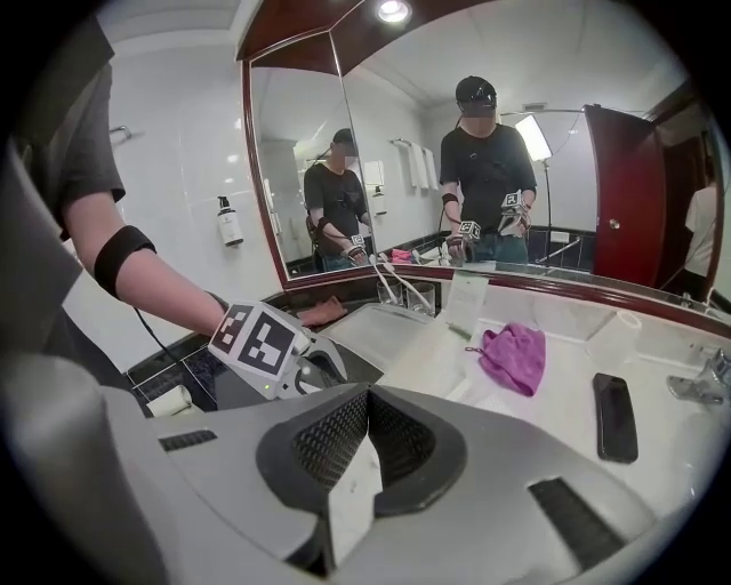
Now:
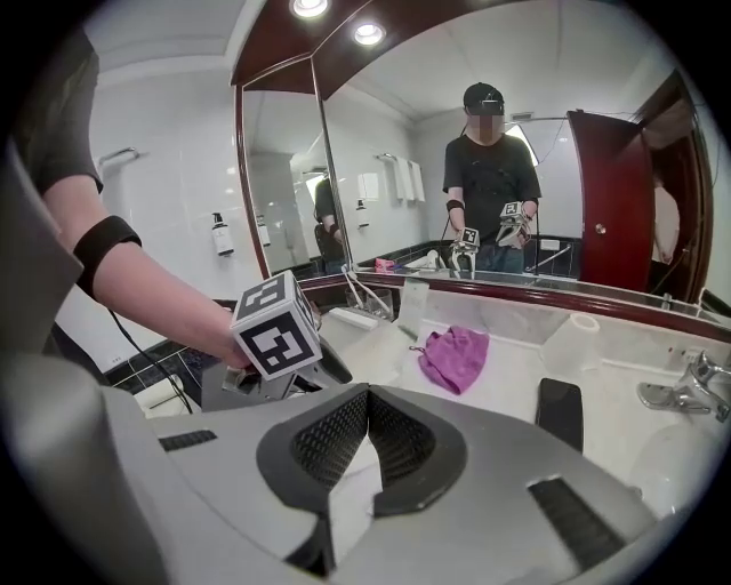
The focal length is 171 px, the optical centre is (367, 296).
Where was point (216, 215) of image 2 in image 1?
[222, 199]
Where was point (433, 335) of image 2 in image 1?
[487, 334]
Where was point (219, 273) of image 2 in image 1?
[226, 266]
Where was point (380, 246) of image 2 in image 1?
[396, 235]
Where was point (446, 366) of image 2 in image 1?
[513, 367]
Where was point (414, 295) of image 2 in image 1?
[467, 290]
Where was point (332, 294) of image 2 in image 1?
[357, 288]
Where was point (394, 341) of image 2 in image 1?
[446, 340]
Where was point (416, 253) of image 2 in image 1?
[429, 243]
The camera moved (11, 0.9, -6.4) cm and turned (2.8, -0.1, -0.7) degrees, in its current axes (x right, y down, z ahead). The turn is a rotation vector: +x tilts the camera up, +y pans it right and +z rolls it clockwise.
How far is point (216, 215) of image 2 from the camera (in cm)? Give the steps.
Same point in image 1: (222, 199)
Lens distortion: too large to triangulate
Depth ≈ 48.6 cm
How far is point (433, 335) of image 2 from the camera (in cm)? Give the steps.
Same point in image 1: (487, 334)
Lens distortion: too large to triangulate
Depth ≈ 40.1 cm
